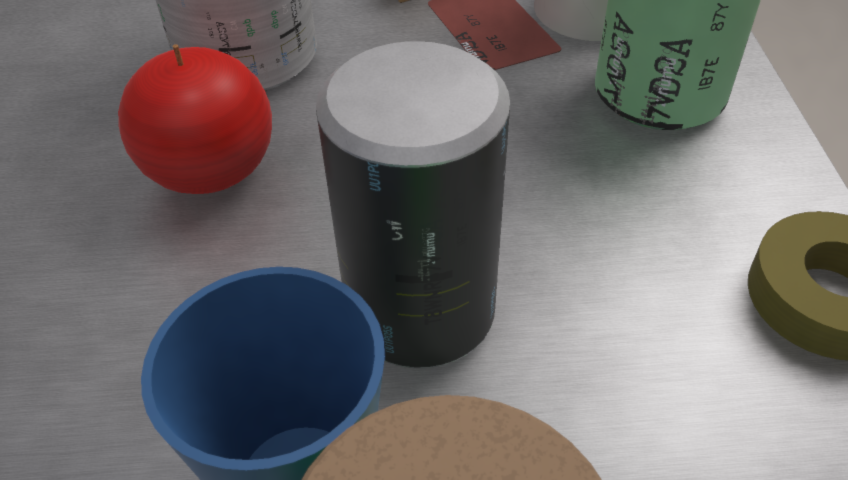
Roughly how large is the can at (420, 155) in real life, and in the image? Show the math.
True span ≈ 13.1 cm
Endpoints: (403, 42), (451, 362)
Apparent span = √((451 − 403)² + (362 − 42)²) = 324 px
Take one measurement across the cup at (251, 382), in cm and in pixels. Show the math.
True span ≈ 7.3 cm
Endpoints: (175, 451), (353, 290)
Apparent span = √((353 − 175)² + (451 − 290)²) = 240 px
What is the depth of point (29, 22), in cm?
53.0
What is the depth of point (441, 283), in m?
0.299
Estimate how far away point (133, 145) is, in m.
0.380
